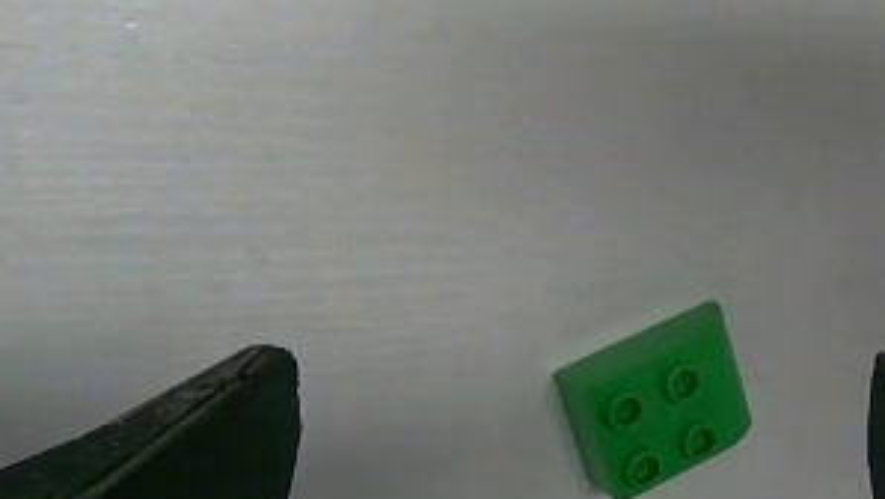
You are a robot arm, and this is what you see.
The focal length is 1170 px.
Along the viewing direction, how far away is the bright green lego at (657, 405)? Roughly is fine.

The camera is 28 centimeters from the bright green lego at (657, 405).

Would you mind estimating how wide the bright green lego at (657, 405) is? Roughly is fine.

Around 4 centimeters, I'd say.

